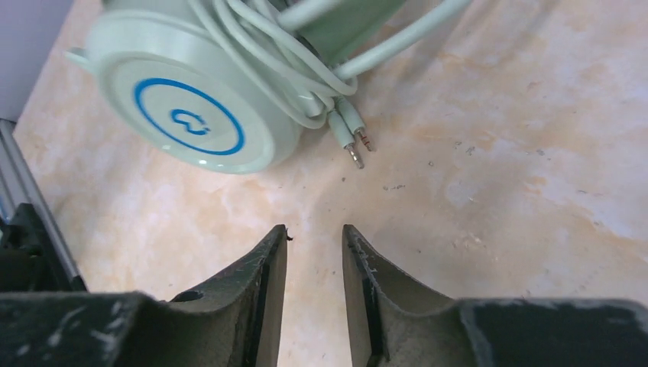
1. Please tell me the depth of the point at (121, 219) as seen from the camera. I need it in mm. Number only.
292
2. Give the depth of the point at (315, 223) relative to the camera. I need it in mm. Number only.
193
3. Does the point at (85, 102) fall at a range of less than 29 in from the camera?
Yes.
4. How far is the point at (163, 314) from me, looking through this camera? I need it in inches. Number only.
1.5
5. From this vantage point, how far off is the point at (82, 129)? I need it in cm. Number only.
36.1
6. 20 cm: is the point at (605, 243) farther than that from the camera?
No.
